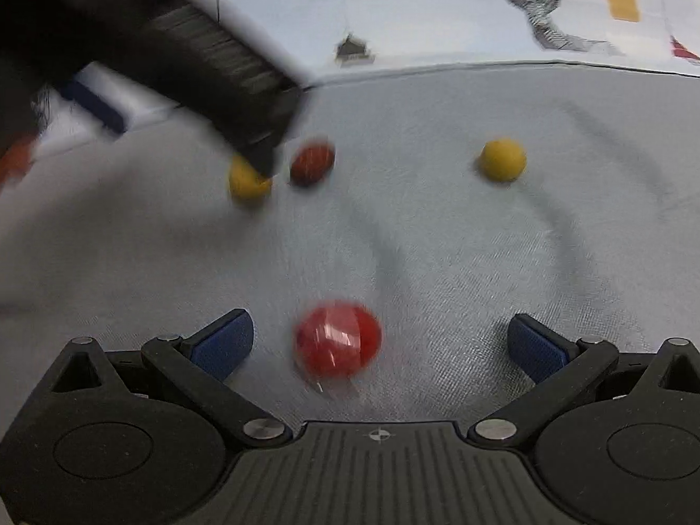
Moving the red wrapped fruit located at <338, 339> and the date only sideways so that one eclipses the other as seen from the camera, which does the eclipsing, the red wrapped fruit located at <338, 339> or the date? Answer: the red wrapped fruit
Going from the bottom of the image toward the top, which do you get to later: the date or the red wrapped fruit located at <338, 339>? Answer: the date
